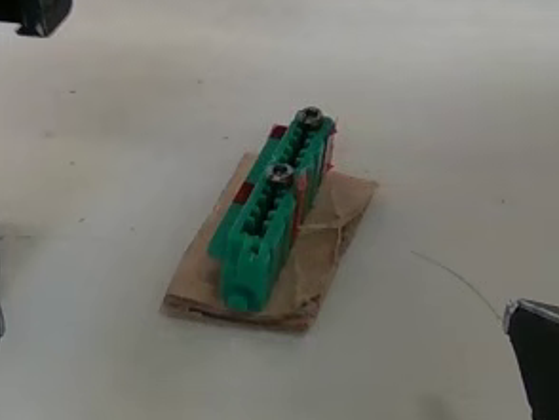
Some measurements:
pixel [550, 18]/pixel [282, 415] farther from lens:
pixel [550, 18]
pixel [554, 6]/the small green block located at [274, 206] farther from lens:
pixel [554, 6]
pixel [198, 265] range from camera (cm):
15
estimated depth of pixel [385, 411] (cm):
13
